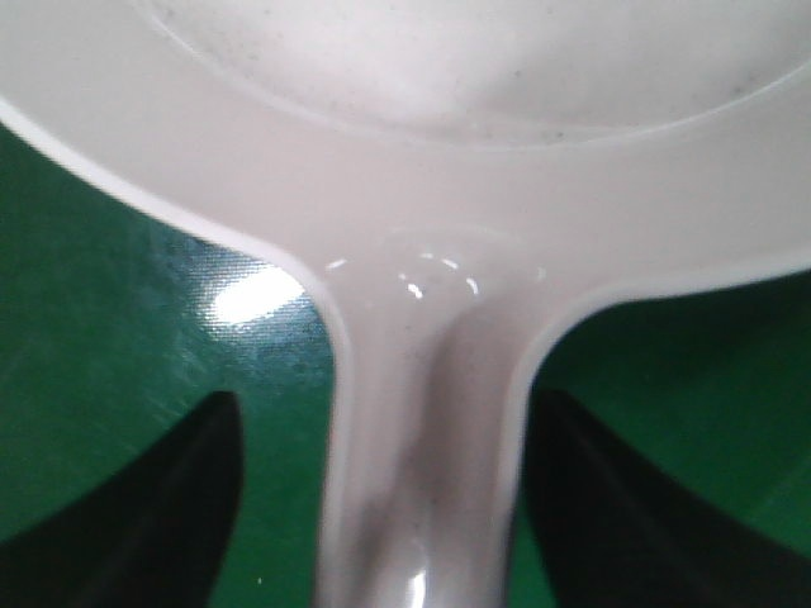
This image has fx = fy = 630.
(1) How far must the arm move sideways so the gripper is aligned with the handle at (425, 481)?
Solution: 5 millimeters right to line up with the handle at (425, 481).
